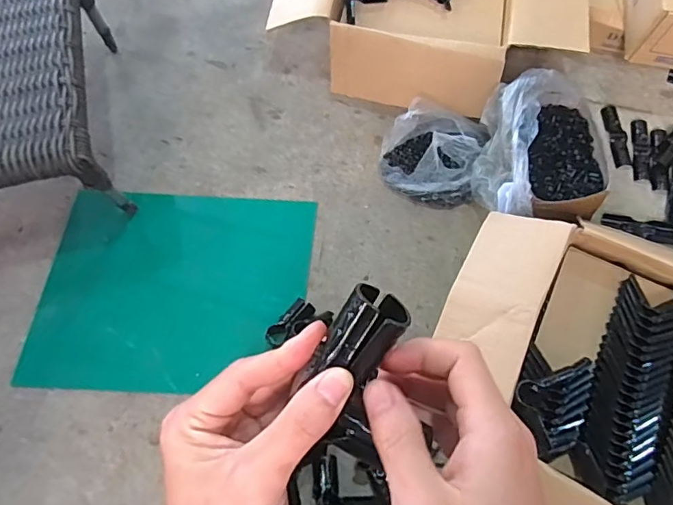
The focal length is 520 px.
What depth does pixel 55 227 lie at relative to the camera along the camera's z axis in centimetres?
91.4

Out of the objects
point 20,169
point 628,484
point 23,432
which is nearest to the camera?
point 628,484

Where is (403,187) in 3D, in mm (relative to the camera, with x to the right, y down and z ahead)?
(117, -111, 863)

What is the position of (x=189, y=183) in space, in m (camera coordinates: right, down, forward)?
(-0.251, -0.123, 0.932)

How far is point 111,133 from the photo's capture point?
97.1 cm

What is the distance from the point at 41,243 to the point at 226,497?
2.600ft

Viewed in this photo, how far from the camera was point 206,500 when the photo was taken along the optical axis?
259 millimetres

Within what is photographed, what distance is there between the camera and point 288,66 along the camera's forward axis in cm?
100.6

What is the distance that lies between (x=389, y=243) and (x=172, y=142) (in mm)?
432

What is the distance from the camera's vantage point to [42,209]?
911mm

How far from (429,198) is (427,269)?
12.1 cm

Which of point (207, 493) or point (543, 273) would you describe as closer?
point (207, 493)

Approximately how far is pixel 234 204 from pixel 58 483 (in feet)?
1.47

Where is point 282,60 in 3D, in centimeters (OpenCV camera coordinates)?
(-10.4, -38.1, 101.2)

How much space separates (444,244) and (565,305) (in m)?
0.22

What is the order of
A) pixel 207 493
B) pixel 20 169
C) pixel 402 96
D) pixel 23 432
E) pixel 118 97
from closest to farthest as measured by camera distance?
pixel 207 493
pixel 20 169
pixel 23 432
pixel 402 96
pixel 118 97

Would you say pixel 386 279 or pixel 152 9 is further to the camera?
pixel 152 9

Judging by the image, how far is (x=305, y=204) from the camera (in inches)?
35.06

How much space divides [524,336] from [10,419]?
71.8cm

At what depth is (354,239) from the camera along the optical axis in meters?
0.87

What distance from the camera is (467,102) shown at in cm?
86.6

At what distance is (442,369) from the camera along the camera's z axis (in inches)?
10.57
